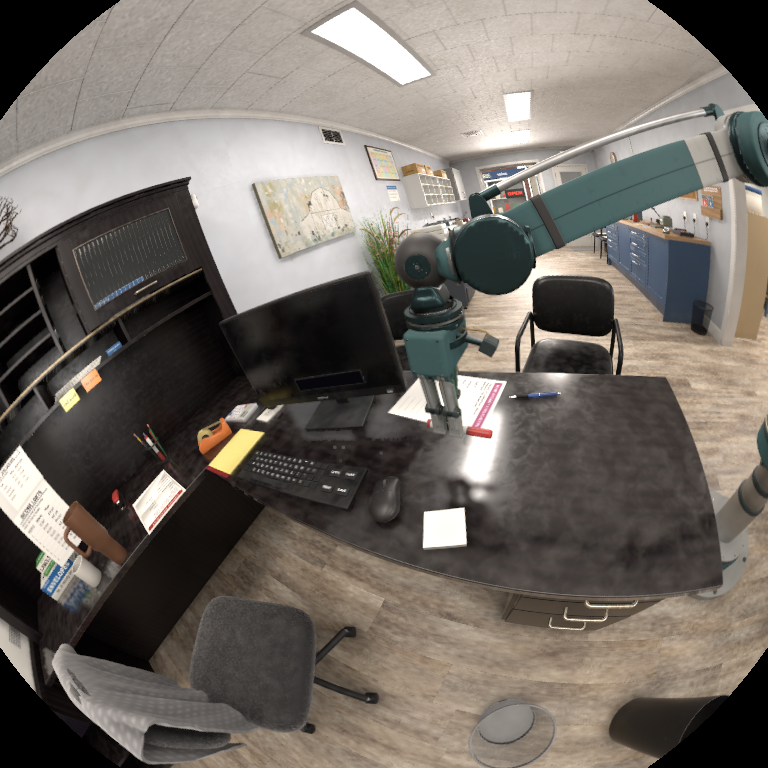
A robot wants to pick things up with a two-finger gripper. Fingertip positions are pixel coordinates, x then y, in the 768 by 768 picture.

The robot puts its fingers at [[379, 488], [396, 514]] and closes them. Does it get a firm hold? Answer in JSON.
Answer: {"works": false, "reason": "too_narrow"}

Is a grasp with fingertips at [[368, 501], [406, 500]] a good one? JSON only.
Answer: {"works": true}

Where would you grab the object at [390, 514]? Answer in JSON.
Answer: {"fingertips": [[364, 513], [407, 511]]}

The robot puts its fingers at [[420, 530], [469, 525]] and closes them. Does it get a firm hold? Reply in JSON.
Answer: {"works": true}

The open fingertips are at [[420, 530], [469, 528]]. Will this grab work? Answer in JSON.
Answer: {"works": true}

